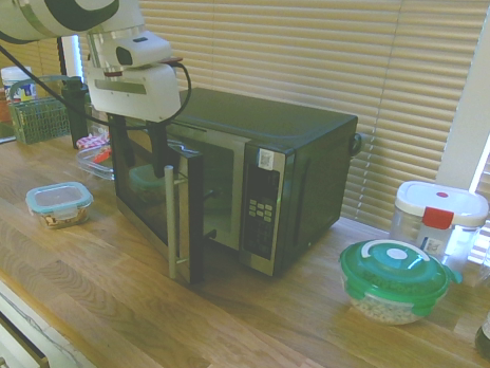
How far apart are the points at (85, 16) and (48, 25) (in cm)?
4.9
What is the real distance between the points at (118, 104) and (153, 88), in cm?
11.0
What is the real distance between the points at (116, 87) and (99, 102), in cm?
6.4
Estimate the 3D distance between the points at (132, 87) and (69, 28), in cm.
12.9
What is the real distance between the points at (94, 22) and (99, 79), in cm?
15.6
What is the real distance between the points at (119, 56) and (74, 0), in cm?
10.0
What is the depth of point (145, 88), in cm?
58.8
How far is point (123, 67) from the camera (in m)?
0.585
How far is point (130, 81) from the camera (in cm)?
60.7
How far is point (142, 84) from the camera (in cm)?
58.9
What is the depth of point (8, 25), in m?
0.530
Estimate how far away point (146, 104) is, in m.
0.598
